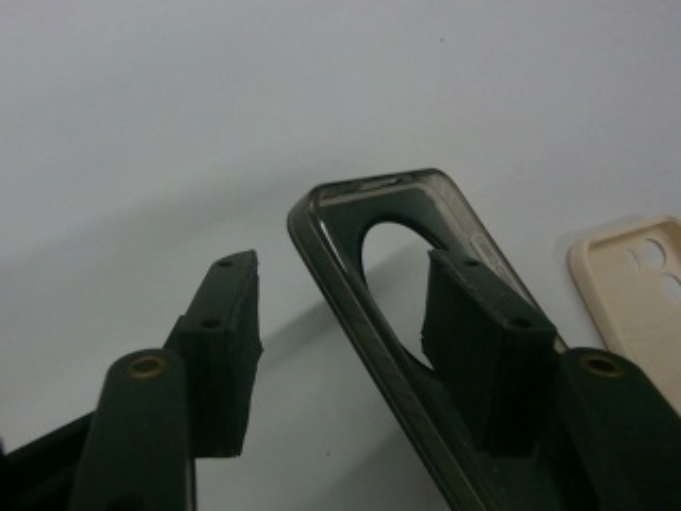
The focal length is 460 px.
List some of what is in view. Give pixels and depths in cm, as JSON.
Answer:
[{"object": "case", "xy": [356, 320], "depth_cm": 10.9}]

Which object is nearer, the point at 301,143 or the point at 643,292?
the point at 301,143

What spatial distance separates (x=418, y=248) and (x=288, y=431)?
0.343 ft

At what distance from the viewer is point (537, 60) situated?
0.979 feet

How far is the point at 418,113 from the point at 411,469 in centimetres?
17.7

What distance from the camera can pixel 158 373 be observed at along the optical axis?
0.067 metres

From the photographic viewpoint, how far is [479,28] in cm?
29.2

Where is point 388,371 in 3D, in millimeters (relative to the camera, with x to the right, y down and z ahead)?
(10, 25, 101)

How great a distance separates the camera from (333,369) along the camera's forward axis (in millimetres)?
194

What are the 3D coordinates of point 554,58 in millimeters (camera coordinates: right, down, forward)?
(136, -126, 304)

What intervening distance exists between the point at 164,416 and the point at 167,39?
215mm

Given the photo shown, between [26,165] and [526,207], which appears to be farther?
[526,207]

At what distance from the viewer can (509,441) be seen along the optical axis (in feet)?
0.259

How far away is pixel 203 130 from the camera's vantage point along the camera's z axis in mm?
211

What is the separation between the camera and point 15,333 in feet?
0.522

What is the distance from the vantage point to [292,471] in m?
0.176

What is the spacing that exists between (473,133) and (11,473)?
256mm
